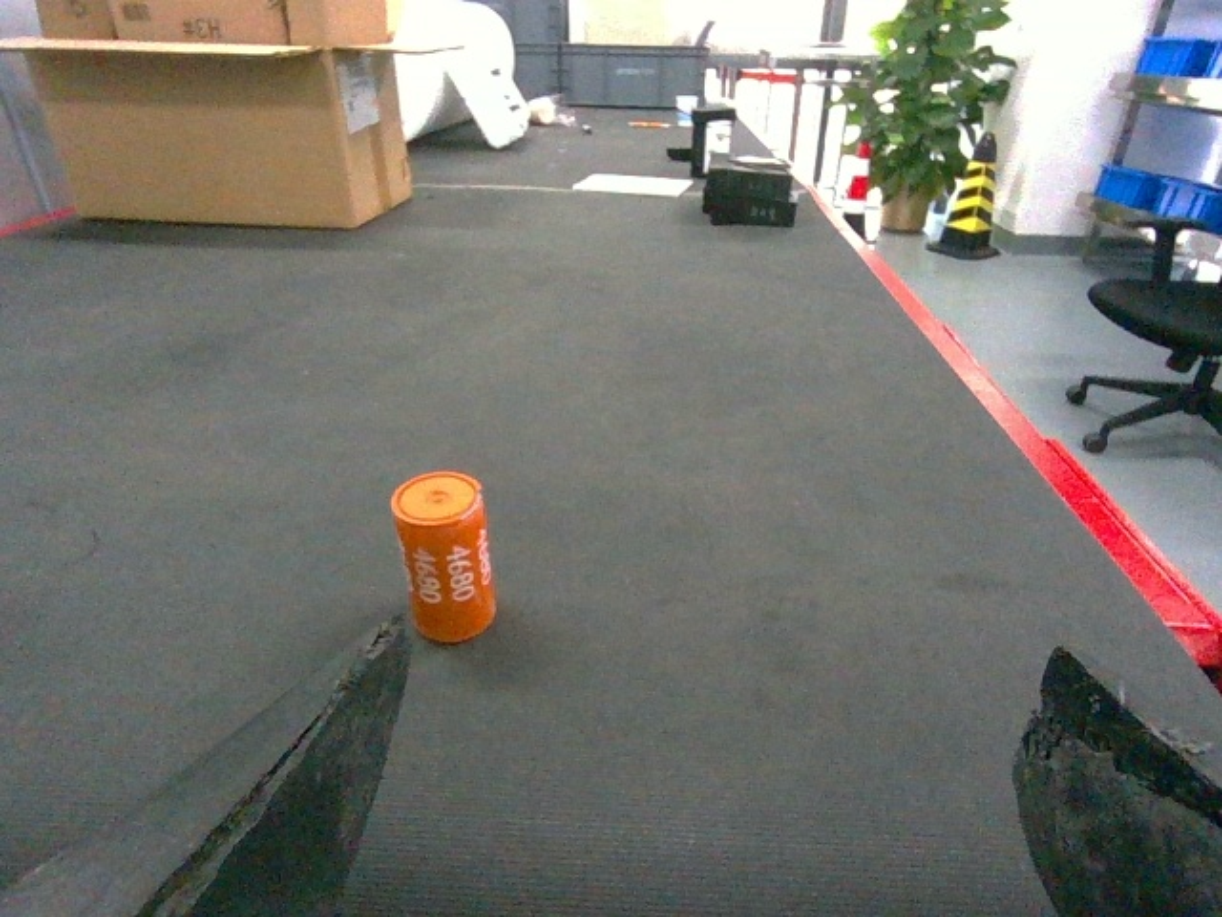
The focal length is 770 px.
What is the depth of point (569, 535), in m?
0.500
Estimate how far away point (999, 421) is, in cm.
66.8
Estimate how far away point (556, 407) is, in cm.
67.0
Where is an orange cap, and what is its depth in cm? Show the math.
Position in the image: (443, 554)
Edge pixels: (431, 471), (464, 640)
Size in the image = √((464 − 431)² + (640 − 471)²) = 172 px
Actual size ≈ 9.2 cm
Depth = focal length × actual size ÷ size in the image = 770 × 9.2 ÷ 172 = 41.2 cm
